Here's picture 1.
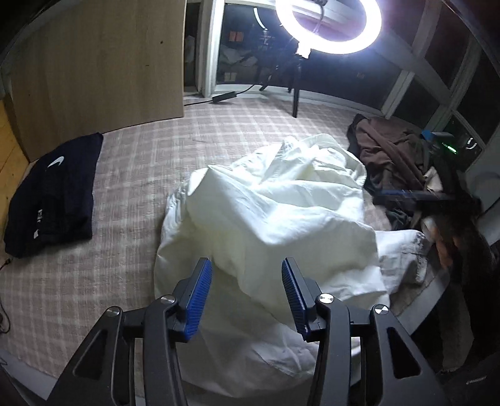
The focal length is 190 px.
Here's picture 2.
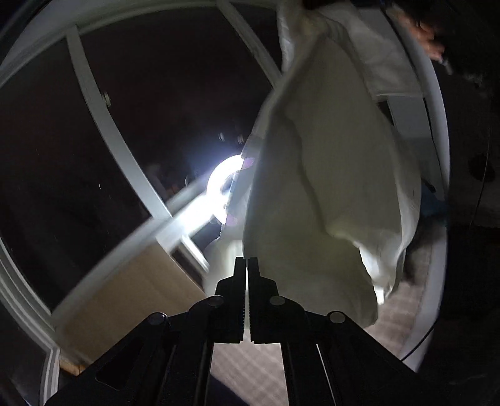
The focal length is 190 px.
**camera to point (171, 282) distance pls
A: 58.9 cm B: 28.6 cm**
A

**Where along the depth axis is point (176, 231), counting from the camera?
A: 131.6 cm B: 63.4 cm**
B

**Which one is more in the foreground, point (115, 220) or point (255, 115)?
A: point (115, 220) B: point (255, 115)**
A

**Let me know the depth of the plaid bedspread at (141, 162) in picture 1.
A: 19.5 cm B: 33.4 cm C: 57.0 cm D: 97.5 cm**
B

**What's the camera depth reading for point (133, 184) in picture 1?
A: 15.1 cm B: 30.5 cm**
B

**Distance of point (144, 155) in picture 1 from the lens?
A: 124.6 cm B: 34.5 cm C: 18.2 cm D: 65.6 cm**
B

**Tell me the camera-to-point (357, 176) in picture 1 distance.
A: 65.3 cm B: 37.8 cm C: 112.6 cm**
B

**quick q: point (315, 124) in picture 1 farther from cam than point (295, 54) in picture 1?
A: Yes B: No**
A

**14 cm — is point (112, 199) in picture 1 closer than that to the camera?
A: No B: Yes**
A

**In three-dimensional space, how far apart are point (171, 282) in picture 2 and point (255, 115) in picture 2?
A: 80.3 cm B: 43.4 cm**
A

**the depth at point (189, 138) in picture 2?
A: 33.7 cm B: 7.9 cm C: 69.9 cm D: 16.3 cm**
C

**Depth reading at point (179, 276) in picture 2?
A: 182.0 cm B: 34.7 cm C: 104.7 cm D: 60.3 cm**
D

